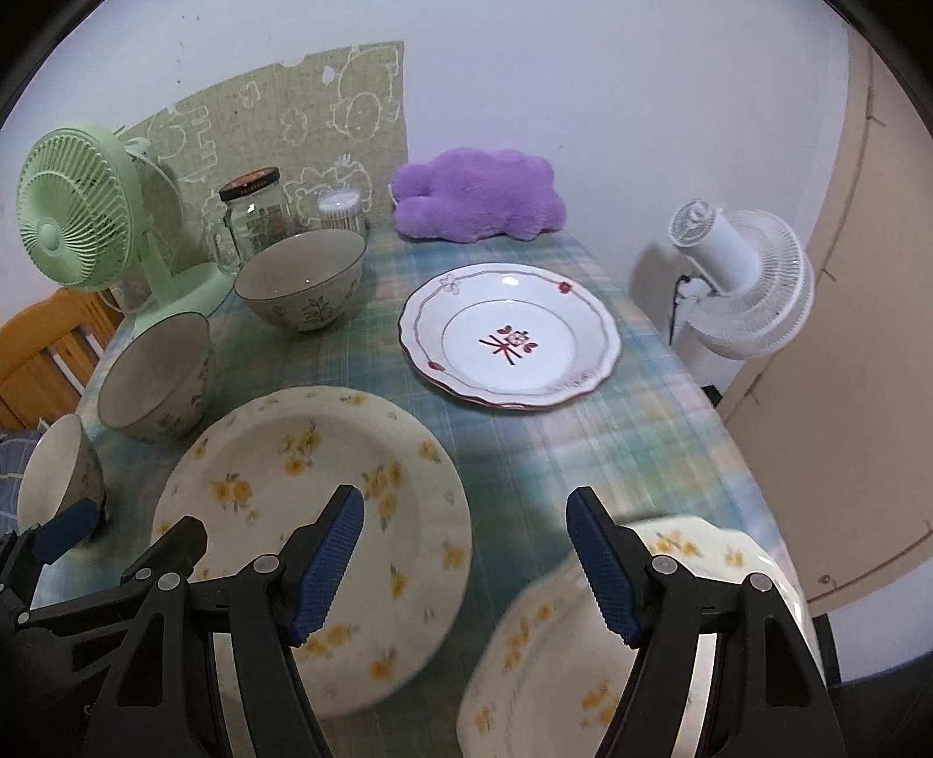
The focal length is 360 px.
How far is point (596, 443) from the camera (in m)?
0.243
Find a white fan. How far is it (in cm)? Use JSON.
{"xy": [756, 267], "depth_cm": 40.8}
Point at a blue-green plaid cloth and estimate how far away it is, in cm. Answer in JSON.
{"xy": [646, 441], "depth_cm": 24.3}
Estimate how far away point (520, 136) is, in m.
0.410
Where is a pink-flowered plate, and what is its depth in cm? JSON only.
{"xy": [503, 335], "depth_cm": 30.7}
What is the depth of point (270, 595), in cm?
6.4
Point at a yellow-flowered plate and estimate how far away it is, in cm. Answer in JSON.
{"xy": [260, 474], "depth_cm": 21.4}
